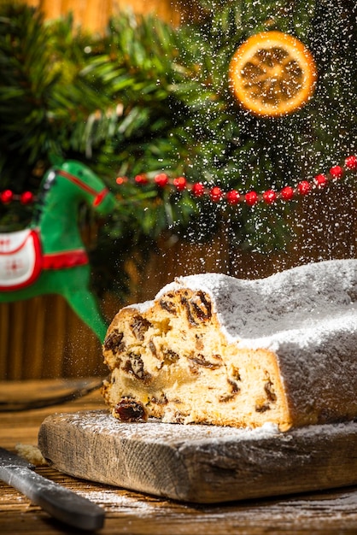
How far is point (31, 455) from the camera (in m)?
0.850
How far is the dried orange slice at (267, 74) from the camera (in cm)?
85.7
